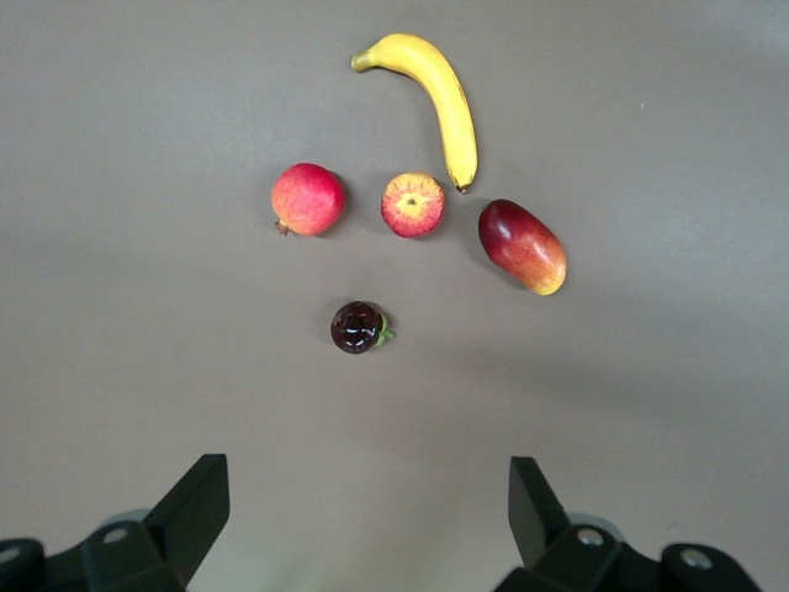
Question: Horizontally in the camera view, the space between the larger plain red fruit at (x=519, y=243) and the small dark round fruit at (x=360, y=329) lies on which side of the small dark round fruit at (x=360, y=329), left or right?
A: right B: left
Answer: A

Question: If a plate must go to the right of both the larger plain red fruit at (x=519, y=243) and the small dark round fruit at (x=360, y=329) in the image, which one must it go beside, the larger plain red fruit at (x=519, y=243) or the small dark round fruit at (x=360, y=329)?
A: the larger plain red fruit B: the small dark round fruit
Answer: A

